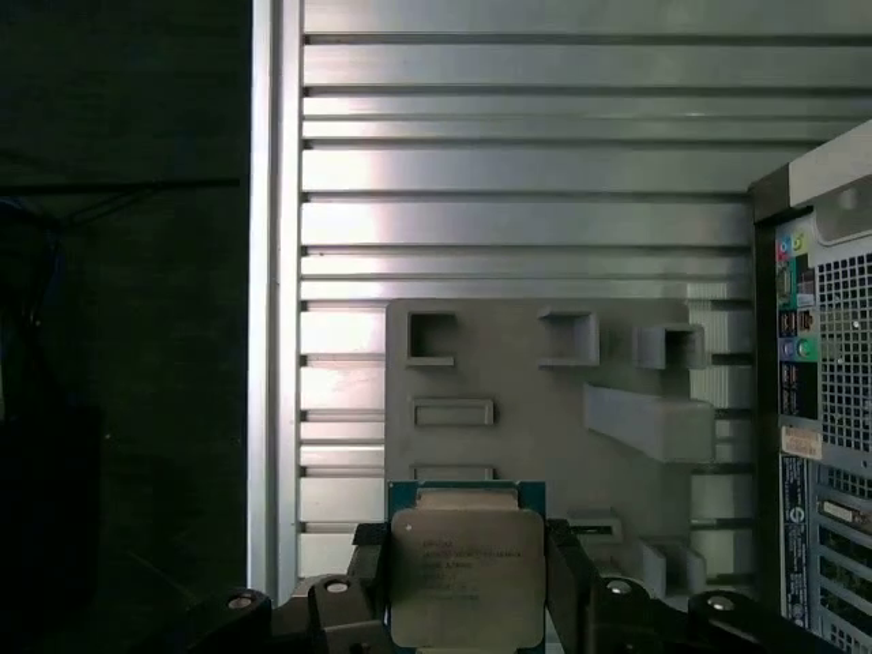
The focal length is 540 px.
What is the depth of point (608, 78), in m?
0.401
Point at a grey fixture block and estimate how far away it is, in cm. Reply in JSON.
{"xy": [668, 428], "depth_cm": 24.4}
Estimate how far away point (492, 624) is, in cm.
14.8
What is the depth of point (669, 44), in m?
0.402
